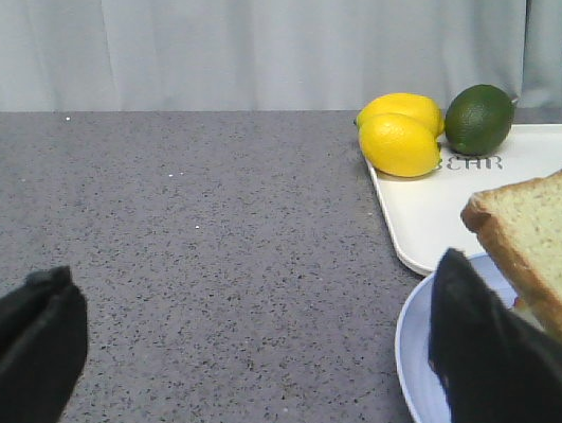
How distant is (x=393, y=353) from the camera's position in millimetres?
332

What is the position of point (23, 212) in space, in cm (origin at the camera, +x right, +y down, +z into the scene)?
(-23.8, 0.1, 47.9)

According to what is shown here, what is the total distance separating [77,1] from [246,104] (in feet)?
0.776

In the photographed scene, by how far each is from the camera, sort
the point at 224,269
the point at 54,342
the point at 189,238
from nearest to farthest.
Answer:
the point at 54,342, the point at 224,269, the point at 189,238

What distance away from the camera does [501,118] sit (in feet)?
1.752

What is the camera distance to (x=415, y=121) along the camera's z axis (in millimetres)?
500

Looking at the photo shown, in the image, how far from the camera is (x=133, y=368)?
12.72 inches

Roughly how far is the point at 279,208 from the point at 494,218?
0.936 ft

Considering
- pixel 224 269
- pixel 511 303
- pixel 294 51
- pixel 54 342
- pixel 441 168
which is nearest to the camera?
pixel 54 342

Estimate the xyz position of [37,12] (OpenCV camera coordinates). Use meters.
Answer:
(-0.294, -0.240, 0.619)

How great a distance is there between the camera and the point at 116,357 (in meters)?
0.330

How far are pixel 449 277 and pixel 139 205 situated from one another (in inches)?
16.62

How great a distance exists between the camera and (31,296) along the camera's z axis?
0.277 ft

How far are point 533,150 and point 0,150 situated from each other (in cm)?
59.8

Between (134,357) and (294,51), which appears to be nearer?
(134,357)

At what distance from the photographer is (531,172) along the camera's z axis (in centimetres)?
53.2

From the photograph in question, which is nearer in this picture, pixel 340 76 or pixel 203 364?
pixel 203 364

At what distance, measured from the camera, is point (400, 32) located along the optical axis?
25.09 inches

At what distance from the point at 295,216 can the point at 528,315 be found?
0.779 ft

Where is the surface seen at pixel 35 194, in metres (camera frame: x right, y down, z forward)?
(-0.241, -0.017, 0.507)

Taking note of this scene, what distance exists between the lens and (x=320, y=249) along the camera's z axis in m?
0.425

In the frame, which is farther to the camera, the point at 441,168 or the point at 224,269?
the point at 441,168

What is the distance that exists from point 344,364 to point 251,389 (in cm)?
6.0
